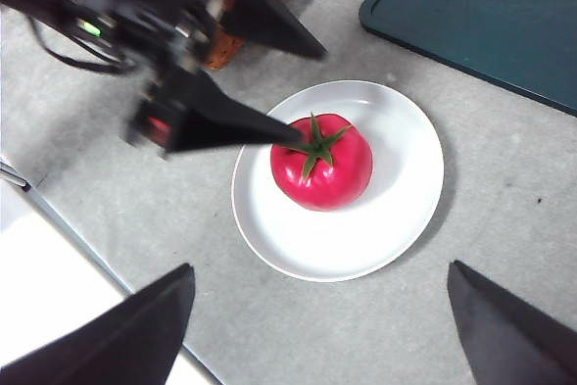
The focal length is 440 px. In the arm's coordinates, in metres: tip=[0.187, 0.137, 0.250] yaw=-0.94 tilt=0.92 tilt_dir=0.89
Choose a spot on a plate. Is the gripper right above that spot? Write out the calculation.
Plate: at (345, 244)
Where the gripper would land: (424, 362)
Offset right in the picture ~ -0.053 m
Offset up in the picture ~ 0.088 m
Picture right, in the arm's axes = (cos(yaw), sin(yaw)) = (cos(-0.94), sin(-0.94)) = (0.590, -0.808)
Picture up, in the arm's axes = (-sin(yaw), cos(yaw)) = (0.808, 0.590)
Move = offset right * picture right + offset up * picture up = -0.053 * (0.590, -0.808) + 0.088 * (0.808, 0.590) = (0.040, 0.095) m
Goal = tip + move = (0.187, 0.137) + (0.040, 0.095) = (0.227, 0.232) m
Length of the move = sqrt(0.040**2 + 0.095**2) = 0.103 m
Lined up (within 0.02 m)? 0.103 >= 0.02, so no
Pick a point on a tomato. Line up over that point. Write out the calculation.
Tomato: at (323, 171)
Where the gripper would land: (424, 362)
Offset right in the picture ~ -0.052 m
Offset up in the picture ~ 0.124 m
Picture right, in the arm's axes = (cos(yaw), sin(yaw)) = (cos(-0.94), sin(-0.94)) = (0.590, -0.808)
Picture up, in the arm's axes = (-sin(yaw), cos(yaw)) = (0.808, 0.590)
Move = offset right * picture right + offset up * picture up = -0.052 * (0.590, -0.808) + 0.124 * (0.808, 0.590) = (0.070, 0.115) m
Goal = tip + move = (0.187, 0.137) + (0.070, 0.115) = (0.257, 0.252) m
Length of the move = sqrt(0.070**2 + 0.115**2) = 0.135 m
Already lined up (within 0.02 m)? 0.135 >= 0.02, so no
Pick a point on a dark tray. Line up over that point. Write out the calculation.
Dark tray: at (525, 14)
Where the gripper would land: (424, 362)
Offset right in the picture ~ 0.121 m
Offset up in the picture ~ 0.283 m
Picture right, in the arm's axes = (cos(yaw), sin(yaw)) = (cos(-0.94), sin(-0.94)) = (0.590, -0.808)
Picture up, in the arm's axes = (-sin(yaw), cos(yaw)) = (0.808, 0.590)
Move = offset right * picture right + offset up * picture up = 0.121 * (0.590, -0.808) + 0.283 * (0.808, 0.590) = (0.300, 0.069) m
Goal = tip + move = (0.187, 0.137) + (0.300, 0.069) = (0.487, 0.206) m
Length of the move = sqrt(0.300**2 + 0.069**2) = 0.308 m
Already lined up (within 0.02 m)? 0.308 >= 0.02, so no
